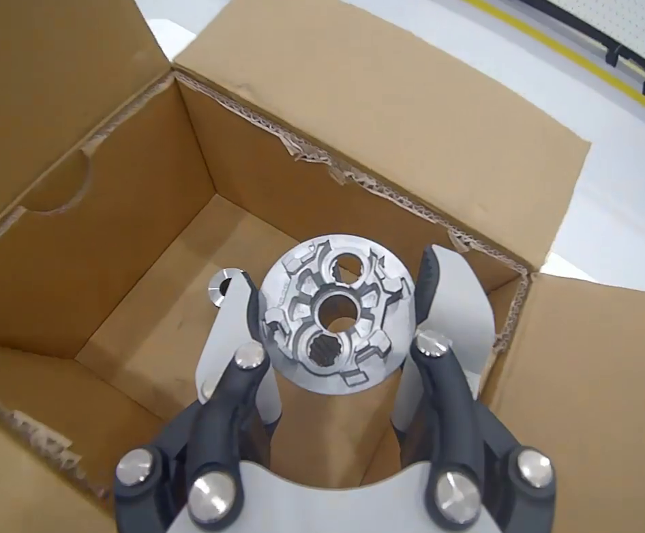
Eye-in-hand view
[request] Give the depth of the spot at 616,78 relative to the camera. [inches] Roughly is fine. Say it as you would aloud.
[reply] Sixty-one inches
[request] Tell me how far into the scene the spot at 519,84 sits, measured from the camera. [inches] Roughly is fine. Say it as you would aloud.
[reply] Fifty-seven inches
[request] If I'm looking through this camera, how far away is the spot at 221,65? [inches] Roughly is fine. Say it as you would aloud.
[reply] Nine inches
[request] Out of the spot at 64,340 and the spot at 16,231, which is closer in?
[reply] The spot at 16,231
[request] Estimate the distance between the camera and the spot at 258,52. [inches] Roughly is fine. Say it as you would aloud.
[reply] Nine inches
